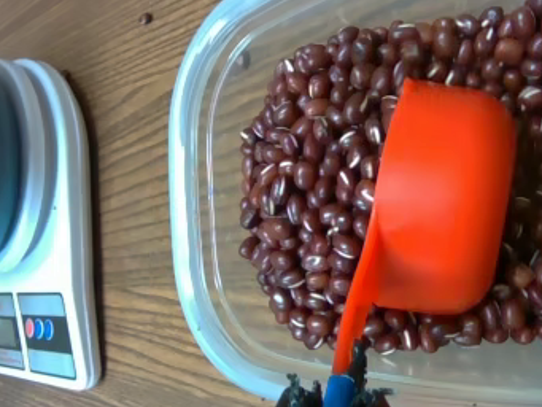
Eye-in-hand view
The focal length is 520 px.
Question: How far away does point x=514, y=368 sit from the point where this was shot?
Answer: 160 mm

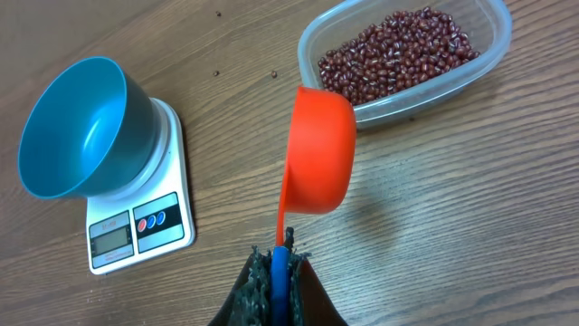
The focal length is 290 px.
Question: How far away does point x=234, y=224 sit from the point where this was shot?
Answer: 326 mm

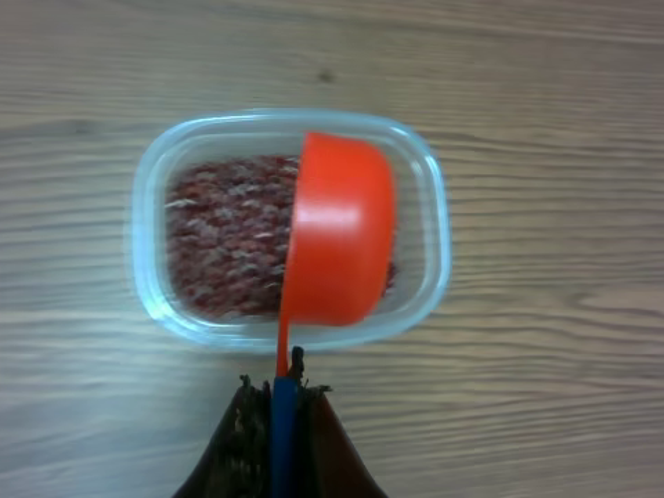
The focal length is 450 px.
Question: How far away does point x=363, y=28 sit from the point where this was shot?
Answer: 331 mm

